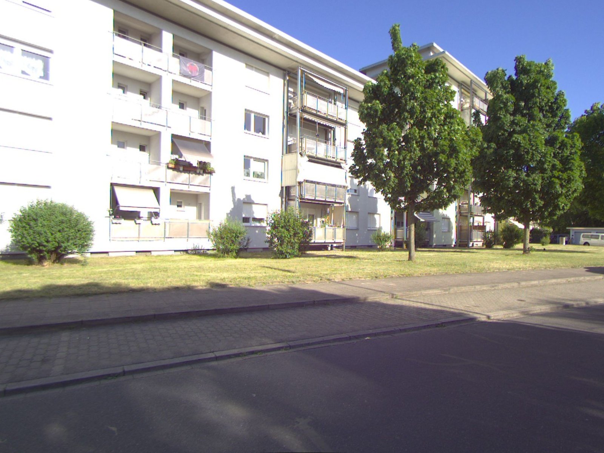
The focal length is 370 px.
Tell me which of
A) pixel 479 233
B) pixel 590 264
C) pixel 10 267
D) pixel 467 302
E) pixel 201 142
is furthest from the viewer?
pixel 479 233

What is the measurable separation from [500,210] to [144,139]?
20597 millimetres

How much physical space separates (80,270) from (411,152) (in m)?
11.5

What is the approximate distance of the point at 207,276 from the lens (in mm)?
9274

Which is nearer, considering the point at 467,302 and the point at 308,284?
the point at 467,302

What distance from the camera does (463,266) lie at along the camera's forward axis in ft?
42.7

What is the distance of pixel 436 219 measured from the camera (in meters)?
37.7

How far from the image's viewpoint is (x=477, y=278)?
10.8 meters

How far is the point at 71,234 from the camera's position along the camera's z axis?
42.4 feet

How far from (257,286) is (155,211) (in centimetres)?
1294

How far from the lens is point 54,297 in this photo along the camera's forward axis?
6.64 meters

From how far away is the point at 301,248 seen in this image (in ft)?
66.2

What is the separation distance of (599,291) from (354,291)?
714cm

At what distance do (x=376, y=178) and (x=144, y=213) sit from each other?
12630 millimetres

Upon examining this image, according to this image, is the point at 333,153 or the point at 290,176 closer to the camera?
the point at 290,176

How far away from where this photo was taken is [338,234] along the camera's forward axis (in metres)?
26.6

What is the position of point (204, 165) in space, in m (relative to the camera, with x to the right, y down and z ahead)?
(-5.39, -3.23, 20.48)

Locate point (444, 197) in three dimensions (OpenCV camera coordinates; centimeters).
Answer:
(565, -112, 1475)

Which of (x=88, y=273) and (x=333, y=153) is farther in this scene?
(x=333, y=153)

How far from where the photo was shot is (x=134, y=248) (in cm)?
1854

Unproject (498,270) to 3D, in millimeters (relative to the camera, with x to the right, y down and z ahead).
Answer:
(6793, 1448, 12795)

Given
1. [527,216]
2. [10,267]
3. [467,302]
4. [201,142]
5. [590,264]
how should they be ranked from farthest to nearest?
[527,216] → [201,142] → [590,264] → [10,267] → [467,302]

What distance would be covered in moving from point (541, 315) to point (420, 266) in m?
5.51
